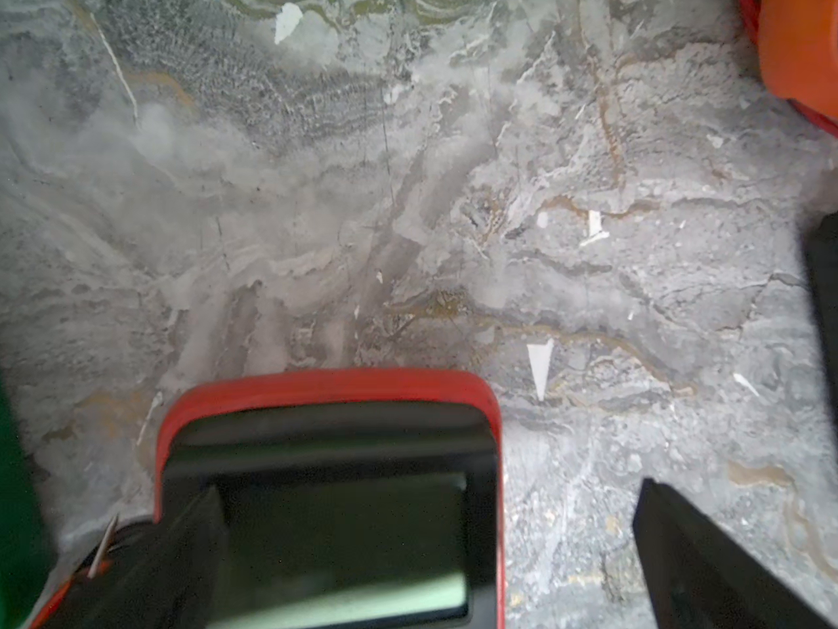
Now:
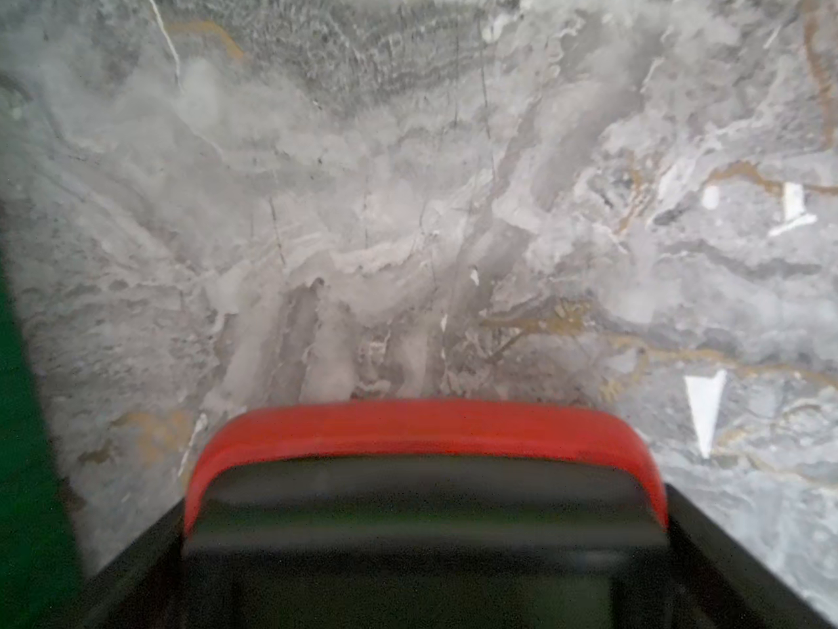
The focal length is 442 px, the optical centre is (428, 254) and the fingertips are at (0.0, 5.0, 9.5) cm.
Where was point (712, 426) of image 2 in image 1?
[545, 378]
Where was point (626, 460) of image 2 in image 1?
[476, 399]
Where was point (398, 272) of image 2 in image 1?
[321, 274]
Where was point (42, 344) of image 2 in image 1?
[7, 341]
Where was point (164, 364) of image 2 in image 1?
[124, 353]
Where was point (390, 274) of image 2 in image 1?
[314, 276]
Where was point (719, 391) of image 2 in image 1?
[549, 354]
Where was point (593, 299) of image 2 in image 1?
[464, 292]
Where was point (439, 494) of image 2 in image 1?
[349, 427]
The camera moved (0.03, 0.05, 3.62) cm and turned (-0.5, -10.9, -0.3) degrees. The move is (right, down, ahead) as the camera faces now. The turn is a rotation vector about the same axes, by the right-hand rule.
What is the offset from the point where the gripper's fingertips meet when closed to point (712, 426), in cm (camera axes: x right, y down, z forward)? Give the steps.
In image 1: (545, 378)
Lens distortion: small
With the camera's turn undone = (545, 378) rotated by (0.5, 10.9, 0.3) degrees = (640, 384)
Disparity in x = 640 - 712 = -72 px
Pixels from centre = 640 - 428 = 212 px
Depth = (focal length × move right - pixels from centre × move ahead) / disparity = (442 × 0.03 - 212 × 3.62) / (-72) = (13.26 - 767.44) / (-72) = -754.18 / (-72) = 10.5 cm
Right of the camera ≈ 6.8 cm
Down from the camera ≈ 3.8 cm
Offset = (right, down, depth) - fingertips = (6.8, 3.8, 10.5) - (0.0, 5.0, 9.5) = (6.8, -1.2, 1.0) cm
Is that point where the fingertips would close? no
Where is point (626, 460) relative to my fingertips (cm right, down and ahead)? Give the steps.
In image 1: (476, 399)
Lens distortion: small
With the camera's turn undone = (476, 399) rotated by (0.5, 10.9, 0.3) degrees = (563, 401)
Disparity in x = 563 - 626 = -63 px
Pixels from centre = 563 - 428 = 135 px
Depth = (focal length × move right - pixels from centre × move ahead) / disparity = (442 × 0.03 - 135 × 3.62) / (-63) = (13.26 - 488.7) / (-63) = -475.44 / (-63) = 7.5 cm
Right of the camera ≈ 3.4 cm
Down from the camera ≈ 3.3 cm
Offset = (right, down, depth) - fingertips = (3.4, 3.3, 7.5) - (0.0, 5.0, 9.5) = (3.4, -1.7, -2.0) cm
Is that point where the fingertips would close? no
